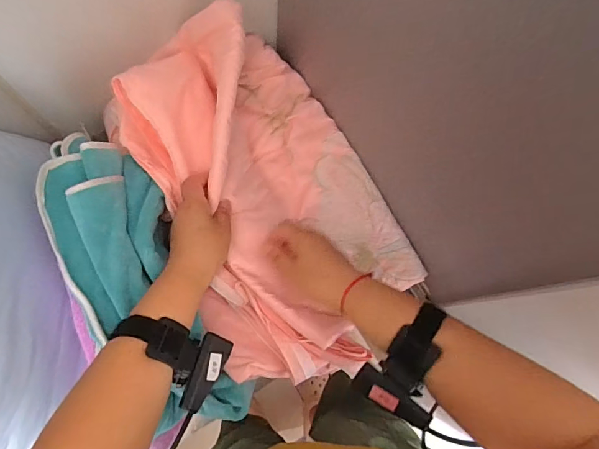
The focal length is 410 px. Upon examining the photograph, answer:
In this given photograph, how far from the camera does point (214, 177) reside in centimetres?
46.7

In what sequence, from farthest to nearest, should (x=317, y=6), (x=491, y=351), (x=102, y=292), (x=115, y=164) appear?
(x=317, y=6) > (x=115, y=164) > (x=102, y=292) > (x=491, y=351)

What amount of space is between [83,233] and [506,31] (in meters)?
0.505

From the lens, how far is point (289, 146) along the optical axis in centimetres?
60.9

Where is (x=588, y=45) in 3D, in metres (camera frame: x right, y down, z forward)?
(0.270, -0.169, 0.402)

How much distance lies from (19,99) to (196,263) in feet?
1.100

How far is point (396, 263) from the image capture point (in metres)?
0.572

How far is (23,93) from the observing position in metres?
0.488

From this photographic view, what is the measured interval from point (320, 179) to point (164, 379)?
356 millimetres

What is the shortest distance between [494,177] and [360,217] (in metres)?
0.173

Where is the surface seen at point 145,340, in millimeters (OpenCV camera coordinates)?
(-131, 98, 339)

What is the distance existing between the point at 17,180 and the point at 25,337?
172mm

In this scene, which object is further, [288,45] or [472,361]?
[288,45]

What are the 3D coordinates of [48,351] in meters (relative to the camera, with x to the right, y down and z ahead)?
(-0.254, 0.128, 0.399)

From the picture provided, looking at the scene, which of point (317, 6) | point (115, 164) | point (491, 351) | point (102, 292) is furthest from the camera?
point (317, 6)

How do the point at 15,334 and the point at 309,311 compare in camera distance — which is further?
the point at 309,311

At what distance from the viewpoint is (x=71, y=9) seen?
18.41 inches

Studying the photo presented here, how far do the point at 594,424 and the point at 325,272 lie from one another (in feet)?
0.767

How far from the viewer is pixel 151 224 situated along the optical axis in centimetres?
45.2

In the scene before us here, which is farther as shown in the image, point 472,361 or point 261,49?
point 261,49

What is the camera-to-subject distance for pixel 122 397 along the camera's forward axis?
0.309 meters

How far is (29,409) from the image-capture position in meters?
0.381

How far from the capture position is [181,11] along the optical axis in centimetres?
52.9
